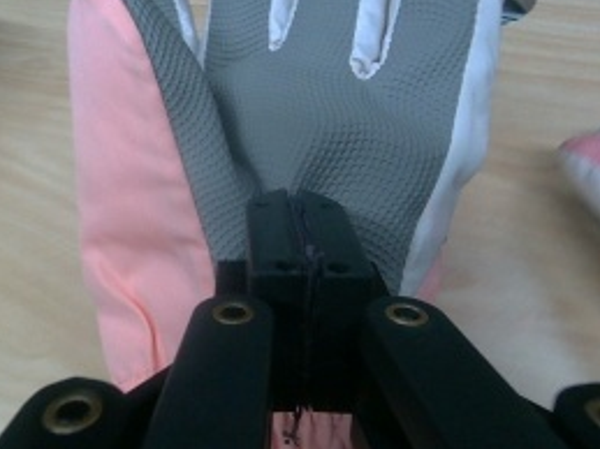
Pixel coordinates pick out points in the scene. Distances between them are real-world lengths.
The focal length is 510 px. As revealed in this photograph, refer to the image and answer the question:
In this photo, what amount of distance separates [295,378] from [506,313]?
0.471 ft

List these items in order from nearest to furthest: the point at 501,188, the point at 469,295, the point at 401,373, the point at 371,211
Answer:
the point at 401,373
the point at 371,211
the point at 469,295
the point at 501,188

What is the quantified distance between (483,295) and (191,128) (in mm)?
140

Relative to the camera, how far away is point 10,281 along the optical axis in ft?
0.74

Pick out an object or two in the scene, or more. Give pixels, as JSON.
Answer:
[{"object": "glove", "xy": [341, 98]}]

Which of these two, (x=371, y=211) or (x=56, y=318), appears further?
(x=56, y=318)

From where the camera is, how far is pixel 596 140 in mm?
196

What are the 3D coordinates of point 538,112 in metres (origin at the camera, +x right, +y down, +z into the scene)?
(0.109, -0.052, 0.244)

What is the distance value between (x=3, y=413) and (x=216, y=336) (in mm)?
183

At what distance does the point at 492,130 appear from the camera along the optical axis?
241mm

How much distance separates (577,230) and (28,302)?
23.7 centimetres

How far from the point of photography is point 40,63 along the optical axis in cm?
29.2

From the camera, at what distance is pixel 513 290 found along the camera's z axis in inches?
8.12

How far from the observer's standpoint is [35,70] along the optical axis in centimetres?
29.0

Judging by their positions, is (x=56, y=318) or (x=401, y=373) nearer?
(x=401, y=373)

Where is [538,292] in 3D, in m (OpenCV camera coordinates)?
(0.090, 0.026, 0.205)

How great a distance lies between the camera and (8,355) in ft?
0.68

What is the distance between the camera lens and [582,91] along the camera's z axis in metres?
0.25
